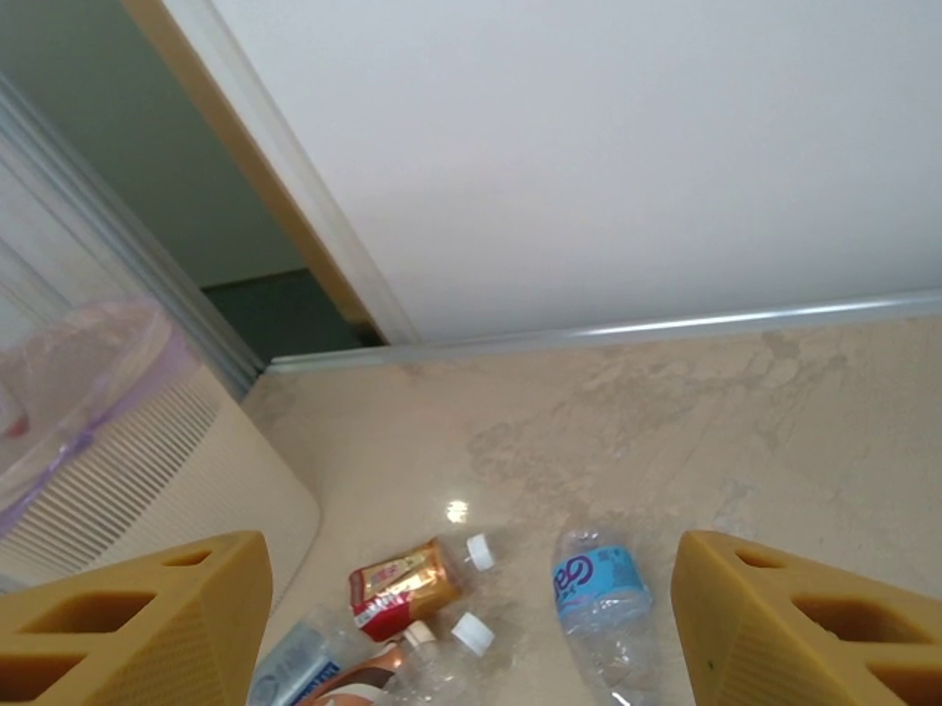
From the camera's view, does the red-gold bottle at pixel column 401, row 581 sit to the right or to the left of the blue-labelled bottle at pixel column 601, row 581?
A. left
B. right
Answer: A
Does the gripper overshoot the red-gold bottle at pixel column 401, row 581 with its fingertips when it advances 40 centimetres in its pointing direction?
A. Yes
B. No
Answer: A
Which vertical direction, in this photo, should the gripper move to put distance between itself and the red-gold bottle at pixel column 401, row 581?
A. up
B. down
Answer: A
